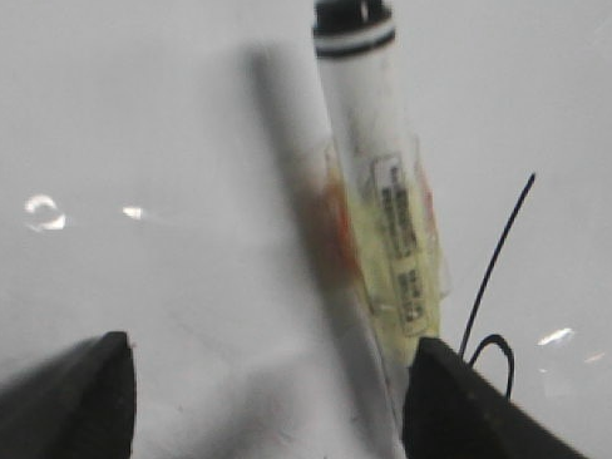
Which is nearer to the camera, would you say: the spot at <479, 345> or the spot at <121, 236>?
the spot at <121, 236>
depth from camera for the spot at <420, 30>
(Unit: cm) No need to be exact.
about 15 centimetres
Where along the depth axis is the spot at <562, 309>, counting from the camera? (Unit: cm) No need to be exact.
about 22 centimetres
